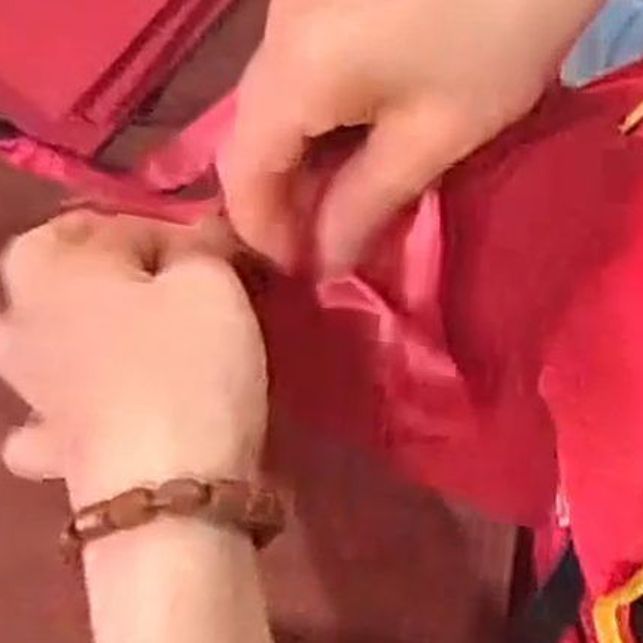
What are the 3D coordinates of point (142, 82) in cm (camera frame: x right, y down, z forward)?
(-6.3, -8.3, 34.9)

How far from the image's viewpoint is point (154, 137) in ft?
1.195

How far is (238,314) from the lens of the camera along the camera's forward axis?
9.83 inches

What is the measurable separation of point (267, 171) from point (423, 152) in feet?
0.131

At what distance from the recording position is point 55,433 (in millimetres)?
258

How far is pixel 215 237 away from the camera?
0.966 ft

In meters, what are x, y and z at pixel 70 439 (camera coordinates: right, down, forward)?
(-0.060, 0.028, 0.255)

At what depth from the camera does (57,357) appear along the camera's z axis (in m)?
0.272

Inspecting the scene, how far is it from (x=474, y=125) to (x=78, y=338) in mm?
116

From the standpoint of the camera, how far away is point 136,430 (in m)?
0.245

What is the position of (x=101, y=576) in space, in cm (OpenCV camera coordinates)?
(-4.5, 5.2, 22.2)

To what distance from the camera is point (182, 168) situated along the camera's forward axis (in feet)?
1.095

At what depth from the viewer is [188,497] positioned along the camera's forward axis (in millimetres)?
220

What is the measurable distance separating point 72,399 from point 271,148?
80 millimetres

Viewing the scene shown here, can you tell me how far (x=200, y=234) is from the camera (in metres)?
0.294

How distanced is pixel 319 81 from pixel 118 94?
0.423 ft

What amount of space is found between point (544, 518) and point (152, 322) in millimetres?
167

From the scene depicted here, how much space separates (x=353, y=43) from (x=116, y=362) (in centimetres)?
9.8
